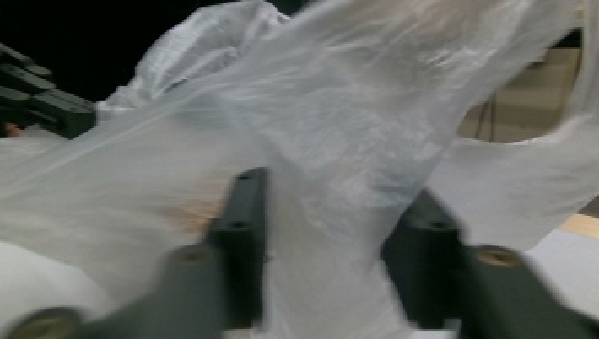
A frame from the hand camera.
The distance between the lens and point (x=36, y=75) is 10 inches.
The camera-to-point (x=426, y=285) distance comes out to 3 inches.
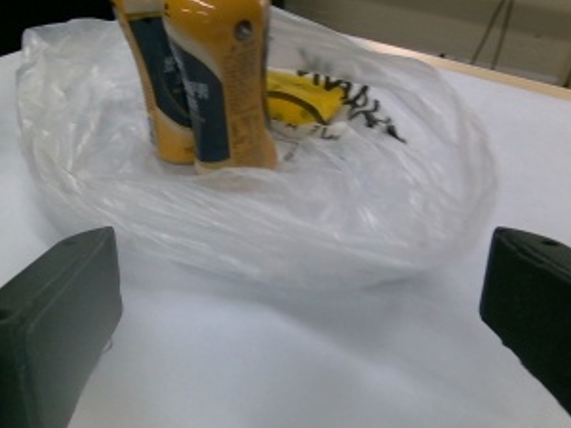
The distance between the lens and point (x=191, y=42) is 8 inches.
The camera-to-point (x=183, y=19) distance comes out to 8 inches.
